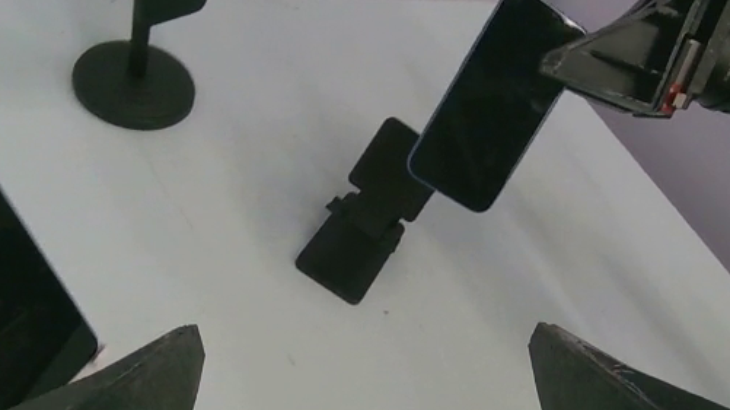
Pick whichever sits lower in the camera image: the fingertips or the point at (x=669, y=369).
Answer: the point at (x=669, y=369)
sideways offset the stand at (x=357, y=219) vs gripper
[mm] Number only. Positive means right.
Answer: -8
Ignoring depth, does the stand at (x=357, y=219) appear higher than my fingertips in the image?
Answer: yes
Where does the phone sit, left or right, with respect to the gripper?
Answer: right
